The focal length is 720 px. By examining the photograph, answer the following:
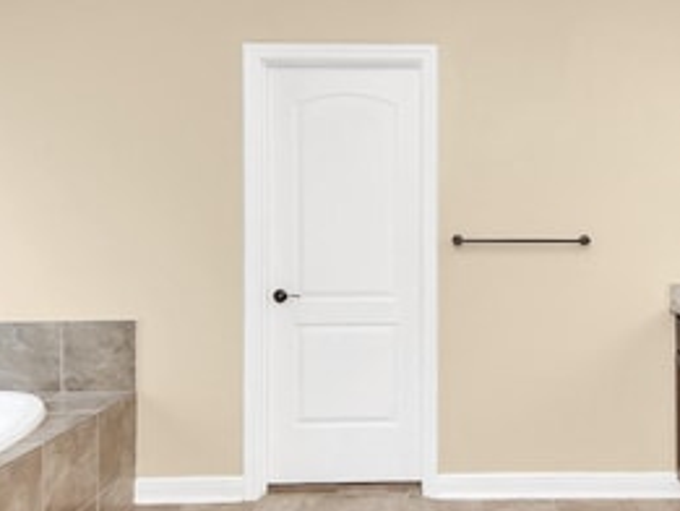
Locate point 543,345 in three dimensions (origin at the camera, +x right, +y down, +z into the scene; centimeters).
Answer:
(95, 41, 321)

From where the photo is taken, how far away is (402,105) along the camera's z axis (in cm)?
333

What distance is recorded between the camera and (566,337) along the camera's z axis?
319cm

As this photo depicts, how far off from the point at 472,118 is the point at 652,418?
161cm

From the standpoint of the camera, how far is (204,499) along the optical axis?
11.4ft

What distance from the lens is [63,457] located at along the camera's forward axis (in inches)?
117

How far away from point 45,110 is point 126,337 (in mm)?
1082

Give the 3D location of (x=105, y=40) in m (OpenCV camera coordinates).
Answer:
(-1.02, -0.98, 3.45)

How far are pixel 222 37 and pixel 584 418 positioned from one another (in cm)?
240

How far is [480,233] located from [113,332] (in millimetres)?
1716

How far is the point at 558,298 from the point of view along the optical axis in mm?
3182

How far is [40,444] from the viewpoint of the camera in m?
2.87

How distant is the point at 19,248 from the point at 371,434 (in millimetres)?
1802

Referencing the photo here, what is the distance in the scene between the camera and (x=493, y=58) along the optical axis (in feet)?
10.4

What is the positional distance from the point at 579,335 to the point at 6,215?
2.65 m

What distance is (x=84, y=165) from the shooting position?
349 centimetres

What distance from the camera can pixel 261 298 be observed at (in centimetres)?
342

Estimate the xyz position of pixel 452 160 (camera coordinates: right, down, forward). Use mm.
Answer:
(527, -436, 3219)
